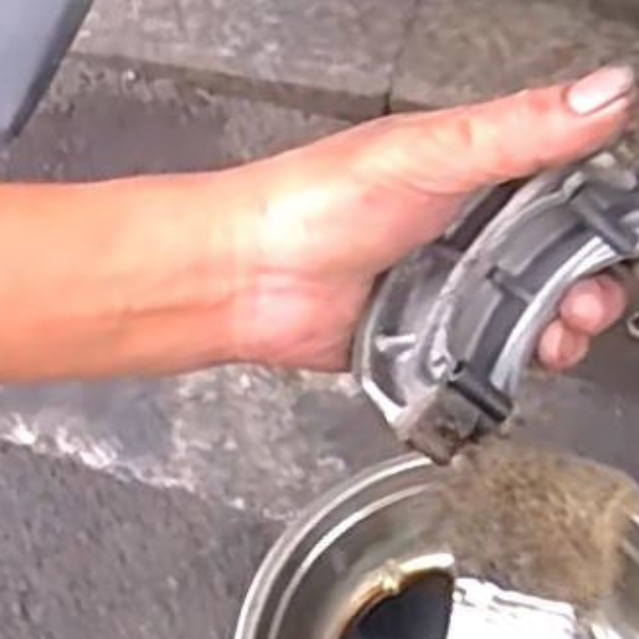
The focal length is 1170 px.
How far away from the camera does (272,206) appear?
0.336 m

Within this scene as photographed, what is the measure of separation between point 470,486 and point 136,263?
0.113 meters

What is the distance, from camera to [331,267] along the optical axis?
334 mm

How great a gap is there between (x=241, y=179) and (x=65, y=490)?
442 mm

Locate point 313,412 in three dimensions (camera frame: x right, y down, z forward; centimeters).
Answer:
(-0.4, 5.9, 75.8)

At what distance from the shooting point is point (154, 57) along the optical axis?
34.07 inches

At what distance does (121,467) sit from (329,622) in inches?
6.79

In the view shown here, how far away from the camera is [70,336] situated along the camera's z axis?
33.6 centimetres

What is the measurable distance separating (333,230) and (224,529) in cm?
42.8

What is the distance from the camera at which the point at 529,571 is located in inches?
11.96

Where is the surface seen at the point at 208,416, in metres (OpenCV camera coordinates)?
(-0.072, 0.062, 0.758)

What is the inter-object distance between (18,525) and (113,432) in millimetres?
82

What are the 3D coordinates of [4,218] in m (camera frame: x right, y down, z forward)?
(-0.090, -0.029, 0.331)

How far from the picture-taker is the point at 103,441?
0.751m

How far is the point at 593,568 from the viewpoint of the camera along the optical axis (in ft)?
0.988

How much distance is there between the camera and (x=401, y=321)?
1.156ft

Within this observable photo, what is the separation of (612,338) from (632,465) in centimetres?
9.0

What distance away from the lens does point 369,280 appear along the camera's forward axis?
1.152 feet

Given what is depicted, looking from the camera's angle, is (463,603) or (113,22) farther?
(113,22)
